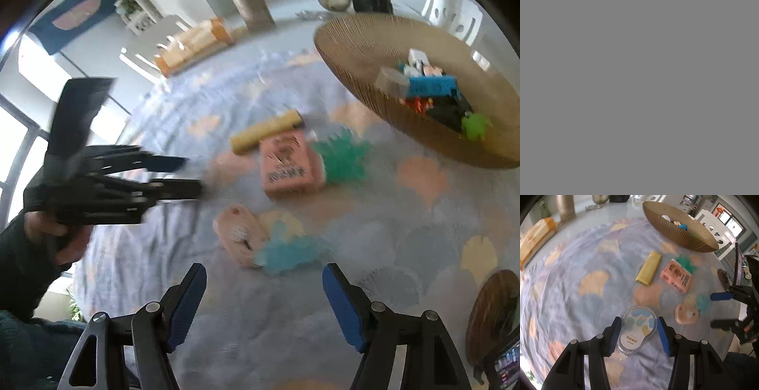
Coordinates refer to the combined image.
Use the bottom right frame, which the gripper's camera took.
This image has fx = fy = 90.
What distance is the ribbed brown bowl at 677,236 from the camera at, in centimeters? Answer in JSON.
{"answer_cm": 15.7}
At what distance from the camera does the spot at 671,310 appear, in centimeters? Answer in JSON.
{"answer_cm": 14.6}
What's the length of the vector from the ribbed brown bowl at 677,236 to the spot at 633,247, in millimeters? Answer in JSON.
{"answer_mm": 100}
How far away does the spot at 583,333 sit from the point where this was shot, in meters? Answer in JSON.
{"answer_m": 0.107}
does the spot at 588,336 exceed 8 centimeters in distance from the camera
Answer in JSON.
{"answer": true}
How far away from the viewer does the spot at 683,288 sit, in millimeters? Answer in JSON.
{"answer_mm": 145}
